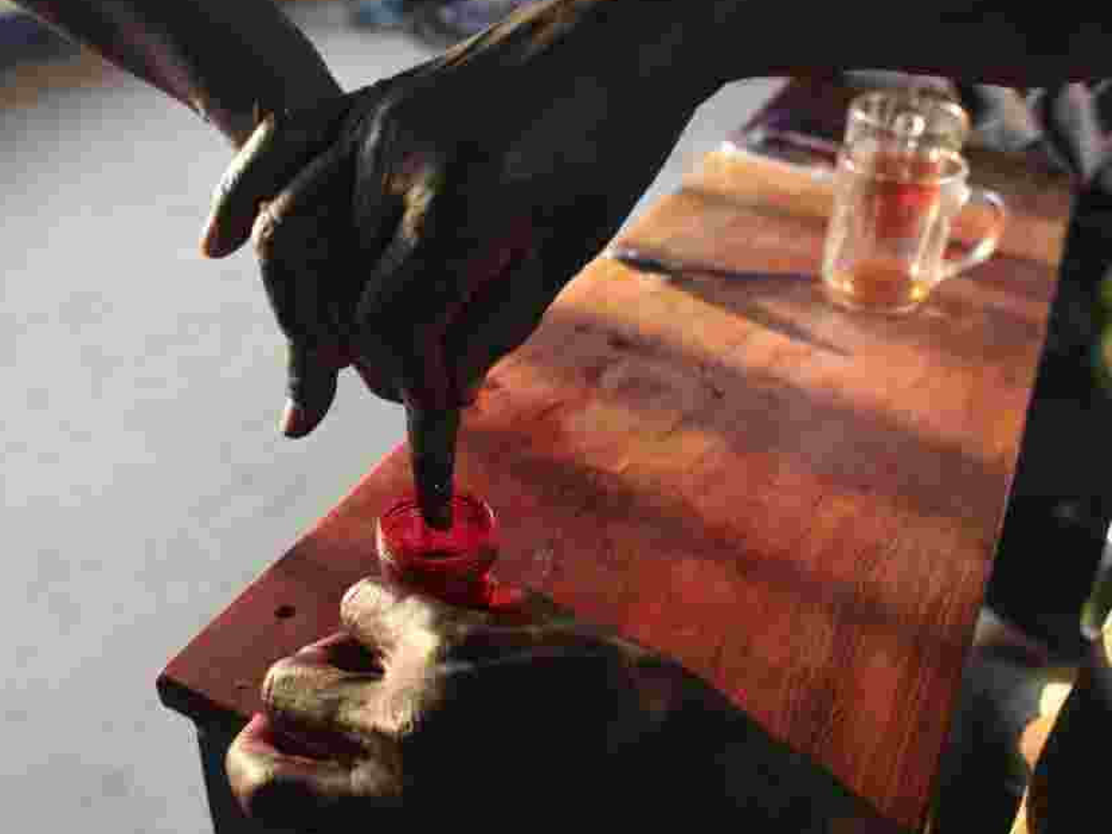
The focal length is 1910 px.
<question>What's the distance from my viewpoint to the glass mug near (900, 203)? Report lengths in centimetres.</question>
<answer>Its depth is about 100.4 cm.</answer>
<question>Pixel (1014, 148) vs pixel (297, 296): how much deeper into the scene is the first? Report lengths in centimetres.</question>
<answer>Pixel (1014, 148) sits 57.6 cm further back.</answer>
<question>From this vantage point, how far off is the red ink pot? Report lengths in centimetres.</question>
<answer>About 71.3 cm.</answer>
